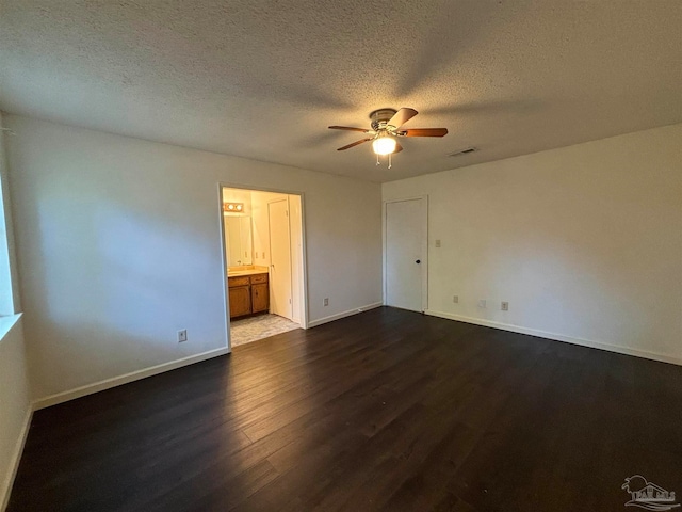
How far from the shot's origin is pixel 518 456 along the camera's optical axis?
176 cm

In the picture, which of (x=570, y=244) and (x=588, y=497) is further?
(x=570, y=244)

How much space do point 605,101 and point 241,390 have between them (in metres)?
3.97

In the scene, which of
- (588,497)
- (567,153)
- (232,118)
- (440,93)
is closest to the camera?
(588,497)

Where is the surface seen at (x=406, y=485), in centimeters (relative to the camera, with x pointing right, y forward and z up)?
(37, 156, -129)

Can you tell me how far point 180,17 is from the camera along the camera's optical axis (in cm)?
131

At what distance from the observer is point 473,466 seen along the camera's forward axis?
5.54ft

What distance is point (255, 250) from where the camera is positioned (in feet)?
18.0

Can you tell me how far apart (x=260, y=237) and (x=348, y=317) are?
223cm

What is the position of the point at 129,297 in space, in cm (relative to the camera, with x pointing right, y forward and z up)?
(-211, 277, -41)

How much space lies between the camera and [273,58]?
161 centimetres

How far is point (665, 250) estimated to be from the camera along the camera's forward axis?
2906 mm

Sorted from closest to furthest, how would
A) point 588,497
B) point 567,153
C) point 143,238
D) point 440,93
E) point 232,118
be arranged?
point 588,497
point 440,93
point 232,118
point 143,238
point 567,153

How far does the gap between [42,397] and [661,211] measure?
6167 mm

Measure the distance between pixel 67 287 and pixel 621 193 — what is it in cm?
569

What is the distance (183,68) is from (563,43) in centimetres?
220

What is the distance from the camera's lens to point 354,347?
3.56 meters

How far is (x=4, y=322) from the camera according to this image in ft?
6.37

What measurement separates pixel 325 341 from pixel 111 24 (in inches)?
136

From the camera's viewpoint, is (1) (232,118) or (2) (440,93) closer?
(2) (440,93)

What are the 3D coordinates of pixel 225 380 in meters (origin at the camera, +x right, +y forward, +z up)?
(-1.18, 2.82, -1.26)

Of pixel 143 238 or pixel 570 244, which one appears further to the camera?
pixel 570 244

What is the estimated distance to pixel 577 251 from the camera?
3414mm
